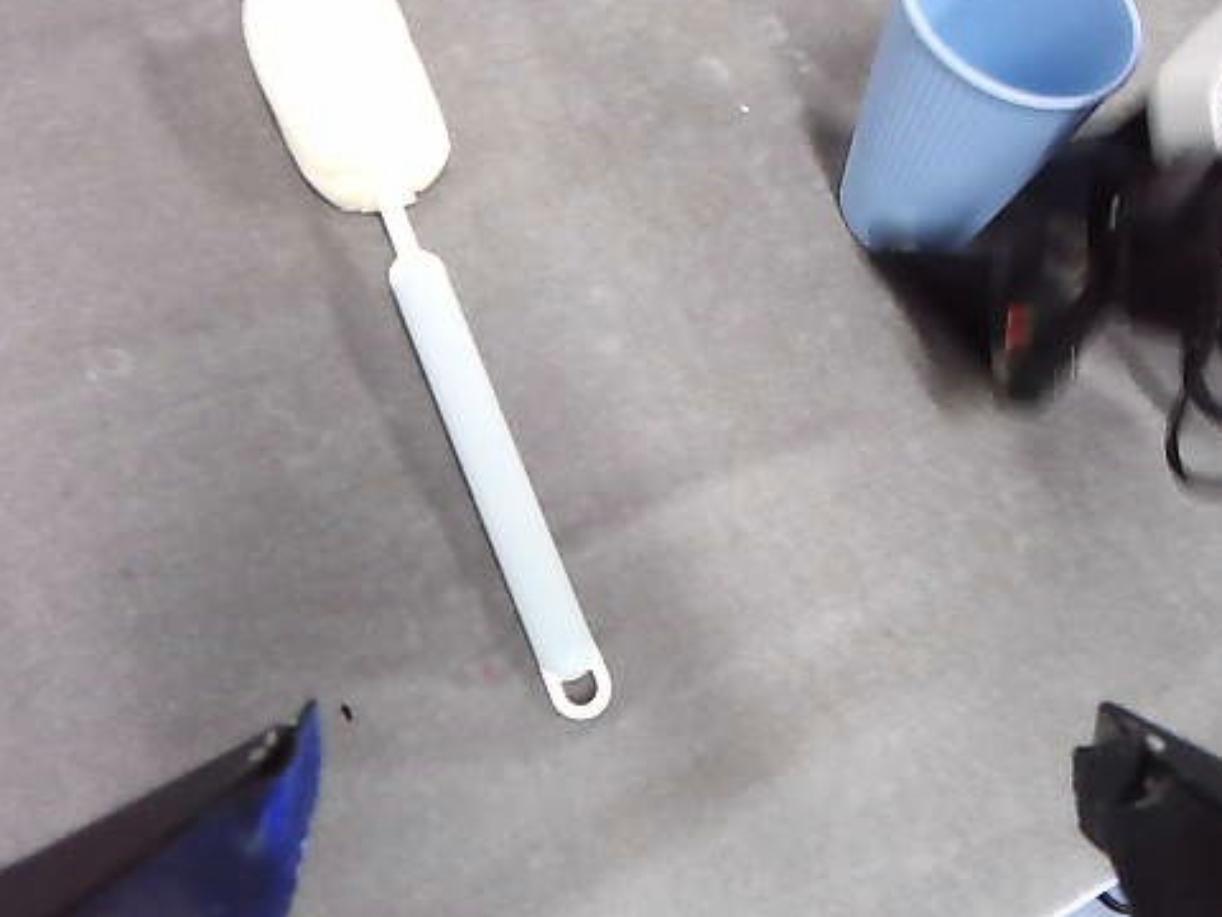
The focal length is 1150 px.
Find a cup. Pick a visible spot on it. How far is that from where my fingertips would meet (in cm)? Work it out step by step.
Where the fingertips would meet: pixel (706, 747), depth: about 13.3 cm
Cup: pixel (981, 90), depth: about 36.6 cm
Forward = object depth - fingertip depth = 36.6 - 13.3 = 23.3 cm
Right of the fingertips: about 8.6 cm
Down from the fingertips: about -16.0 cm
Total distance = sqrt(forward^2 + right^2 + down^2) = sqrt(23.3^2 + 8.6^2 + (-16.0)^2) = 29.5 cm
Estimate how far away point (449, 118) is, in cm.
44.7
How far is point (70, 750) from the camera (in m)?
0.327
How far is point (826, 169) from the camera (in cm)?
47.5
